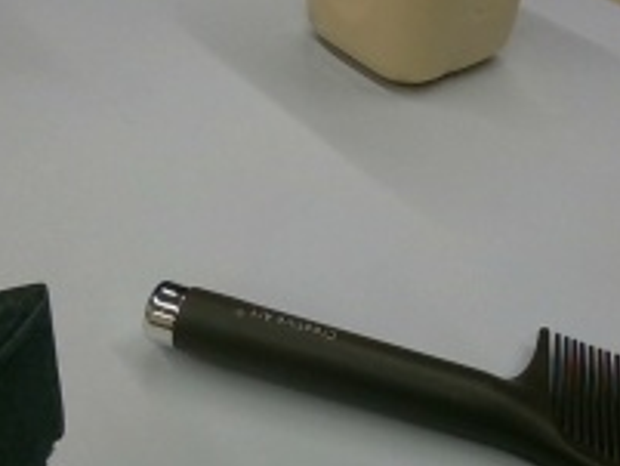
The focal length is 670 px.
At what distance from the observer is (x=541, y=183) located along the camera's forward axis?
0.881 ft

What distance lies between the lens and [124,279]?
8.61 inches

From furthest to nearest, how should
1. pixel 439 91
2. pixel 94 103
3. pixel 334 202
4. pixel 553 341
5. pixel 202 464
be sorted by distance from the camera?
pixel 439 91 → pixel 94 103 → pixel 334 202 → pixel 553 341 → pixel 202 464

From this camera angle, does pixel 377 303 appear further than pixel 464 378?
Yes

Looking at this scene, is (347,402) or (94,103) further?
(94,103)

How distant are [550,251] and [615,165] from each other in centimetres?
6.9

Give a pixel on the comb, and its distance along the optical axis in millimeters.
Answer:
(414, 368), 178 millimeters

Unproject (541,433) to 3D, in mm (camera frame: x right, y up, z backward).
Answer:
(61, -53, -171)

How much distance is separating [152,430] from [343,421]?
0.052 m

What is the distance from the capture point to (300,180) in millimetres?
261

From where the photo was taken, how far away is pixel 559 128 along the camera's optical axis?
29.9cm

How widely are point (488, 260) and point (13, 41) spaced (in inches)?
9.68

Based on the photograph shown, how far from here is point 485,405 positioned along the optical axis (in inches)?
6.83

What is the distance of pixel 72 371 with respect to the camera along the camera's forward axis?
19.2 centimetres

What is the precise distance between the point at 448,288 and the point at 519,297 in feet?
0.079

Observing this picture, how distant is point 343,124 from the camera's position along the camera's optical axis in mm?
291

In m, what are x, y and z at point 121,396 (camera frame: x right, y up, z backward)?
(-0.053, -0.046, -0.186)

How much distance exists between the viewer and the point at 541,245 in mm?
242
